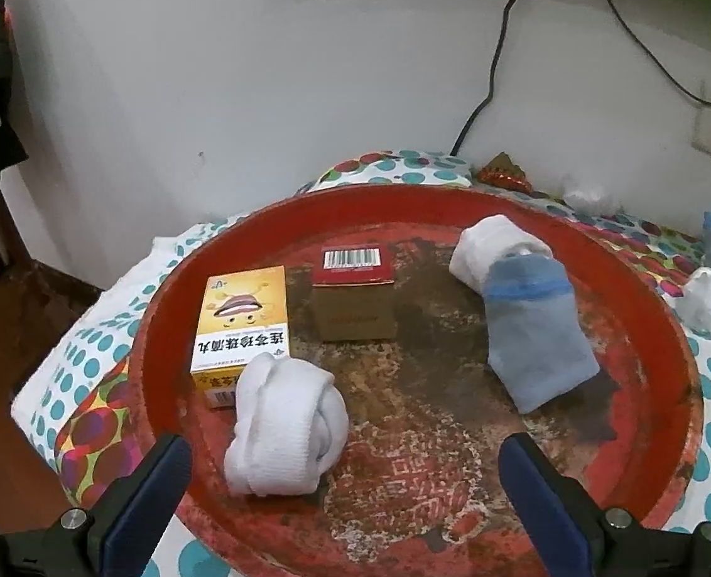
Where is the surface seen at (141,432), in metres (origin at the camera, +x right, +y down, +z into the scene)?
(-0.089, 0.058, 0.134)

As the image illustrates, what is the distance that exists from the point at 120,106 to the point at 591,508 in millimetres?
926

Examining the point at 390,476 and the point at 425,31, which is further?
the point at 425,31

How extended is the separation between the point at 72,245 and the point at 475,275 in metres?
1.45

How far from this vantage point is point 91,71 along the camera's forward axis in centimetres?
62.6

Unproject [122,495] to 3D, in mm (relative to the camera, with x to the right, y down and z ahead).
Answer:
(-54, 46, 67)

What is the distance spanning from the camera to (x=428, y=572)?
0.12m

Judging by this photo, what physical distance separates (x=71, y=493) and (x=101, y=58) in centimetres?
85.6

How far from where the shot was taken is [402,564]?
0.12 m

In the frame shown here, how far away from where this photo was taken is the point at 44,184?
1.03 metres

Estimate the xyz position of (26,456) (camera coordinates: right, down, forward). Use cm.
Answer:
(-97.8, 46.7, 75.2)

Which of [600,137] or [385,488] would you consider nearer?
[385,488]

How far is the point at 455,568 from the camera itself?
0.12m

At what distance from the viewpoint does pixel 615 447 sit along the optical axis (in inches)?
6.15

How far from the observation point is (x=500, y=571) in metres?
0.12

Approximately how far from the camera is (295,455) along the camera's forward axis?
5.02 inches

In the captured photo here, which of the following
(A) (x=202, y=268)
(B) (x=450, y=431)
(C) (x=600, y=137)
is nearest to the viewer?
(B) (x=450, y=431)

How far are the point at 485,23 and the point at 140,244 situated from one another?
925mm

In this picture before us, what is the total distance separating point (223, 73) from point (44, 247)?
145.7 centimetres

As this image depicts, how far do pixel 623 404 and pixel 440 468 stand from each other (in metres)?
0.12

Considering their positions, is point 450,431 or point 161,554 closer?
point 161,554

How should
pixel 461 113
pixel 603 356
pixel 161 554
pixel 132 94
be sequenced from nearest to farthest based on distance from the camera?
1. pixel 161 554
2. pixel 603 356
3. pixel 461 113
4. pixel 132 94

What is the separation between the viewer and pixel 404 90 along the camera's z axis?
437 mm
